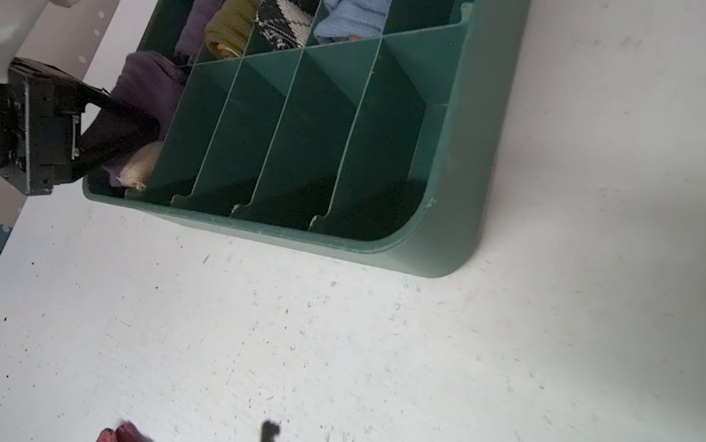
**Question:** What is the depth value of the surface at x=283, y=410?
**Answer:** approx. 27.1 centimetres

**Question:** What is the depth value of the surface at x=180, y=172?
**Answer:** approx. 31.6 centimetres

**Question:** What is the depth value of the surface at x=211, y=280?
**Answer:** approx. 35.0 centimetres

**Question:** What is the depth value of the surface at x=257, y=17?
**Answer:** approx. 29.5 centimetres

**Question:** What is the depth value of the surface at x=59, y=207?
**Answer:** approx. 55.5 centimetres

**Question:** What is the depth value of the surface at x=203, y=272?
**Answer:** approx. 35.8 centimetres

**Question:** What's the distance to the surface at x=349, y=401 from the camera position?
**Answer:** approx. 24.8 centimetres

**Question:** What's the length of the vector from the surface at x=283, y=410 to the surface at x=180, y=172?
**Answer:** approx. 17.4 centimetres

